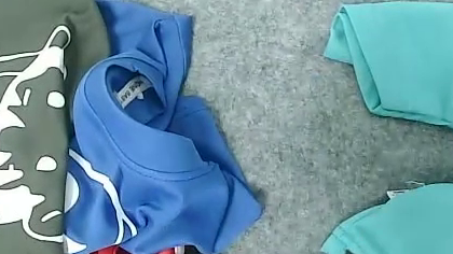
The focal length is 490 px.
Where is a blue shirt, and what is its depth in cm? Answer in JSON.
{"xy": [156, 184], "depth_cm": 25.5}
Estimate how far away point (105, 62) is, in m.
0.279
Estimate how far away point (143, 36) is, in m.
0.323
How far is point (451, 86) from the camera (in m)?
0.285
